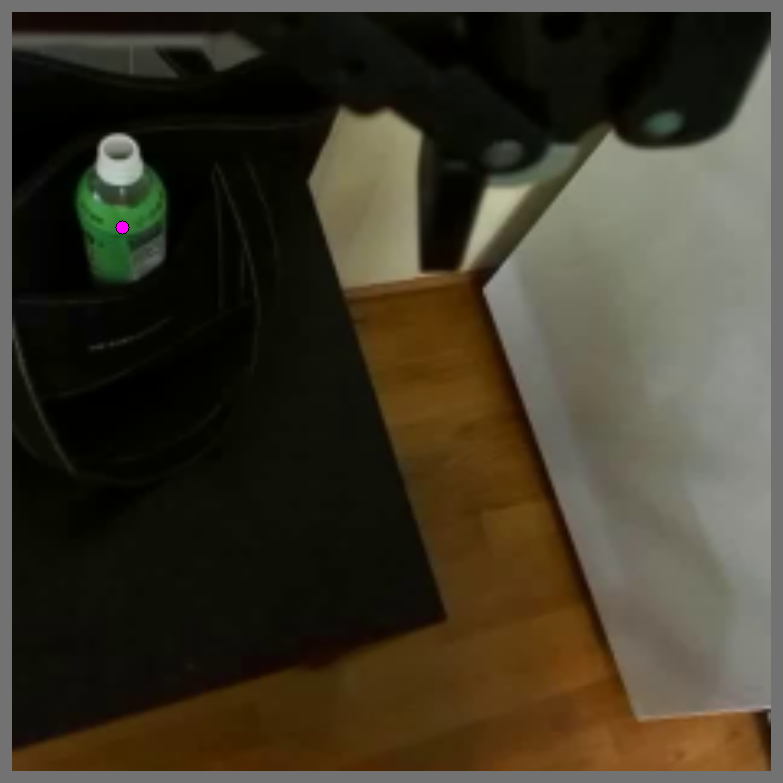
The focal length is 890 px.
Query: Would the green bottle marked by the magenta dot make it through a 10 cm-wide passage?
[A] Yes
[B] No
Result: [A]
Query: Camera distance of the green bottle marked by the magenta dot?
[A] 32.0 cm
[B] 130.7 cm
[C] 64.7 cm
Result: [C]
